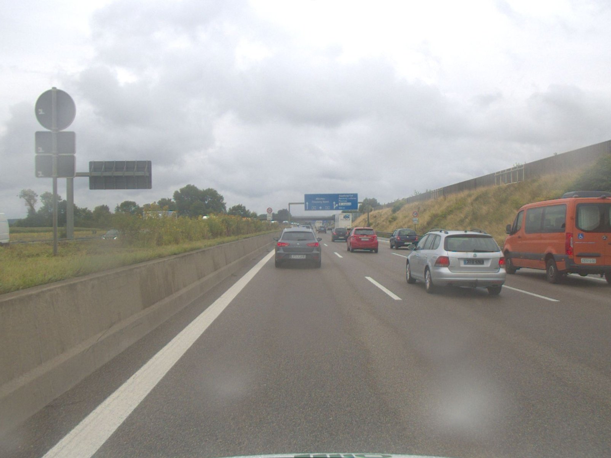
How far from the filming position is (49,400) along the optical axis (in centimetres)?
516

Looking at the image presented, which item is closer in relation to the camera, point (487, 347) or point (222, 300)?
point (487, 347)

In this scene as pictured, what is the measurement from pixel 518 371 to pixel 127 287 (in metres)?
4.90

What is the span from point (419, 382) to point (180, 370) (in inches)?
98.1

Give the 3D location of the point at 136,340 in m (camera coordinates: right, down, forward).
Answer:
(-2.18, 1.37, 7.99)

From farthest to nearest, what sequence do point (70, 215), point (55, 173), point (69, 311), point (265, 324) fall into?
1. point (70, 215)
2. point (55, 173)
3. point (265, 324)
4. point (69, 311)

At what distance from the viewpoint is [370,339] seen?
8452 mm

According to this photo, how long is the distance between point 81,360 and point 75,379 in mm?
227

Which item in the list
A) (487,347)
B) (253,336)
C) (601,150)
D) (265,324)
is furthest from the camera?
(601,150)

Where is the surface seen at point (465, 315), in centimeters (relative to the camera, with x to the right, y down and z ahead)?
(284, 146, 1094)

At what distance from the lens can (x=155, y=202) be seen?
21.1 metres

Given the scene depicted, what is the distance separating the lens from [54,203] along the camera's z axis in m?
11.6

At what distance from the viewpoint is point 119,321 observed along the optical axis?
24.6ft

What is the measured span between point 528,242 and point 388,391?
1537 centimetres

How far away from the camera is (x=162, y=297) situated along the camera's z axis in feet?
32.3

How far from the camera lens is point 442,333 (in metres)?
8.97

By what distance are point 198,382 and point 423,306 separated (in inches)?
276

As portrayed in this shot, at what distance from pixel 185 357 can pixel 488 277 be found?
7437 millimetres

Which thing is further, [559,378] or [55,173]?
[55,173]

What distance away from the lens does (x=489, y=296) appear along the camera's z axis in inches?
547

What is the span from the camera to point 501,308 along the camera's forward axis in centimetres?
1216

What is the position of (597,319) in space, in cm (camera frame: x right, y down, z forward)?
(505, 149, 1065)

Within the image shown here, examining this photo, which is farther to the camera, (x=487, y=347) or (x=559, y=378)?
(x=487, y=347)
